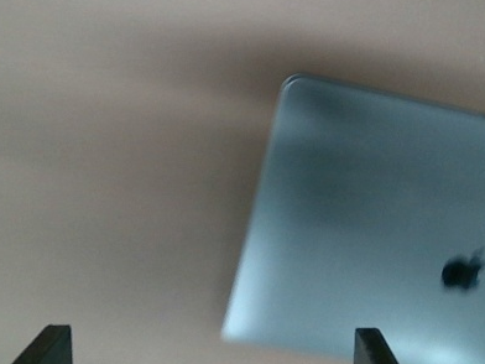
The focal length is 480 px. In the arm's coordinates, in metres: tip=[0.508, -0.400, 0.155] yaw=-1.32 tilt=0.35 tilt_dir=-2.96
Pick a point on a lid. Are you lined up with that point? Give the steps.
Lid: at (439, 235)
Spot straight below the gripper: (234, 147)
Error right in the picture ≈ 0.138 m
Error up in the picture ≈ -0.063 m
Picture right, in the arm's axes = (cos(yaw), sin(yaw)) = (cos(-1.32), sin(-1.32)) = (0.248, -0.969)
Picture up, in the arm's axes = (-sin(yaw), cos(yaw)) = (0.969, 0.248)
Move = error right · picture right + error up · picture up = 0.138 · (0.248, -0.969) + (-0.063) · (0.969, 0.248) = (-0.027, -0.149) m
Target = tip + move = (0.508, -0.400) + (-0.027, -0.149) = (0.481, -0.549) m
Distance to move = √((-0.027)² + (-0.149)²) = 0.151 m
Lined up (within 0.02 m)? 0.151 ≥ 0.02, so no
